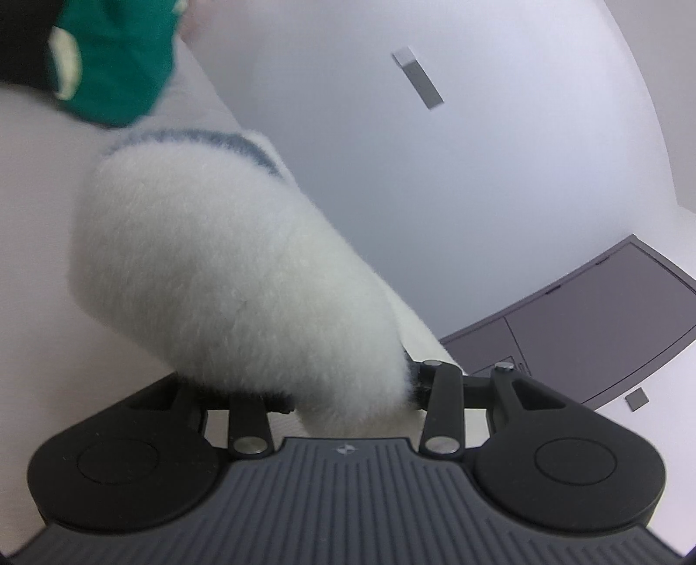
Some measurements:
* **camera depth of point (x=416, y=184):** 1.62 meters
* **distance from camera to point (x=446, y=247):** 1.78 meters
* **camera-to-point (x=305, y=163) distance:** 1.58 meters
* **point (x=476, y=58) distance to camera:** 1.27 meters
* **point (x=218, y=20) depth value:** 1.17 meters
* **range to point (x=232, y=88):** 1.38 meters
